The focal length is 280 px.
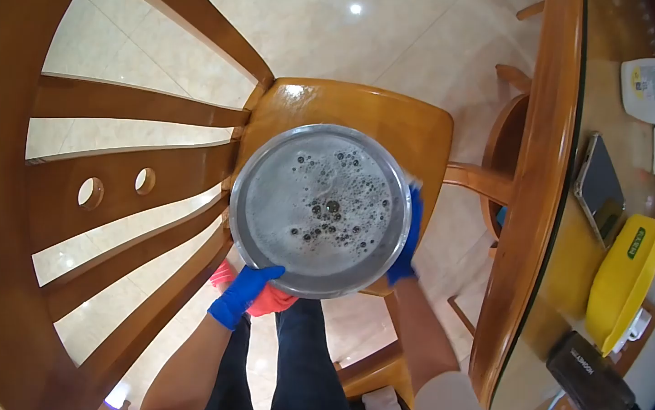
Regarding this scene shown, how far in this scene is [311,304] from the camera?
714 mm

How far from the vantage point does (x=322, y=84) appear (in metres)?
0.475

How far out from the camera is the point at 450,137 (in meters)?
0.506

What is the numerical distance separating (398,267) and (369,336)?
80.1 cm

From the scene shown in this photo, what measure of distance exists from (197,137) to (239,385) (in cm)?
77.4

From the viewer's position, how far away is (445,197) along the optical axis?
3.666 ft

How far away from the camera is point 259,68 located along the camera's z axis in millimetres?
364

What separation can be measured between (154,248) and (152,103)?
170 mm

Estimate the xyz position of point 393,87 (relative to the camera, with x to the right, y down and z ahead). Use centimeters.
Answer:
(23.6, -39.4, 88.3)

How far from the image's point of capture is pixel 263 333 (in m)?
1.160

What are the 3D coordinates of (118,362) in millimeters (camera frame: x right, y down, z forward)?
(-210, 174, 199)

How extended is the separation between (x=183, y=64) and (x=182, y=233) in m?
0.692

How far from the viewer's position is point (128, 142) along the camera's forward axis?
32.96 inches

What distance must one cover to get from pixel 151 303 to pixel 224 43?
0.330 m

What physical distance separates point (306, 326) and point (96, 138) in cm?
101.8

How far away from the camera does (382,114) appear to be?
485 mm

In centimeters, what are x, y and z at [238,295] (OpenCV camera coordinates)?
(-13.7, 14.4, 41.1)

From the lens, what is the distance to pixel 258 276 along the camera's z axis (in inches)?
17.38
